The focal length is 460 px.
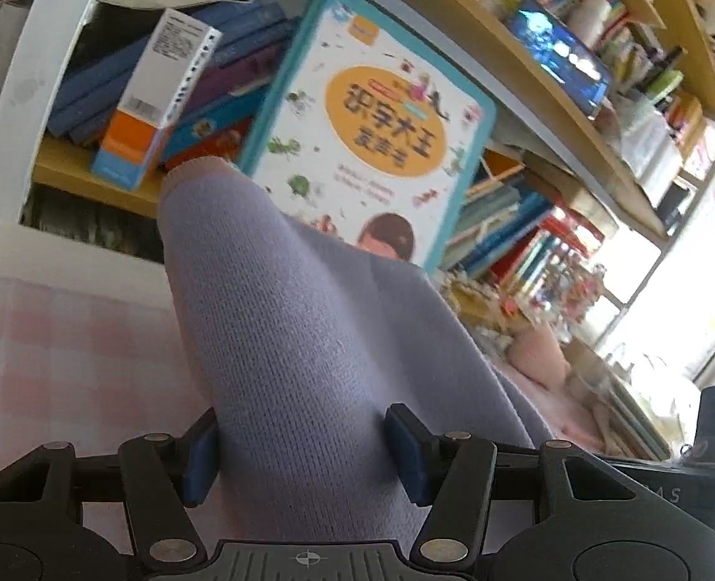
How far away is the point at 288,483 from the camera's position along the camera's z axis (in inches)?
4.53

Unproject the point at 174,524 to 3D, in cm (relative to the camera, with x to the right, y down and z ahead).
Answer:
(-2.8, 3.7, 6.2)

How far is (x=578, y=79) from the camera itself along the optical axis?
0.45 metres

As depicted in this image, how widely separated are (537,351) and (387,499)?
1.811 feet

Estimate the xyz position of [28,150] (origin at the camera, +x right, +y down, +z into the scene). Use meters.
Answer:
(-0.224, -0.100, 0.249)

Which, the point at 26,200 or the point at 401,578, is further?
the point at 26,200

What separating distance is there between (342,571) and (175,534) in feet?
0.09

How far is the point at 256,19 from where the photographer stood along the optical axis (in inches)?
13.69

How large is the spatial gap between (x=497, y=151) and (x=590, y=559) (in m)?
0.60

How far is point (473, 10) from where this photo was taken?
34.6 centimetres

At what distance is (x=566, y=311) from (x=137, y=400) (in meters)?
0.72

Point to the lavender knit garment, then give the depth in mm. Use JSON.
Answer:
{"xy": [303, 365], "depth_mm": 133}

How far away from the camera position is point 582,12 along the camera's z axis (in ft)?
1.44

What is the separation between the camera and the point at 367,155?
1.320ft

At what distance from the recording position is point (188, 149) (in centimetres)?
38.5

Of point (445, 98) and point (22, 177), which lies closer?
point (22, 177)

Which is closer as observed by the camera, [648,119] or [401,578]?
[401,578]

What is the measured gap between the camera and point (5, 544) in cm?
4.7
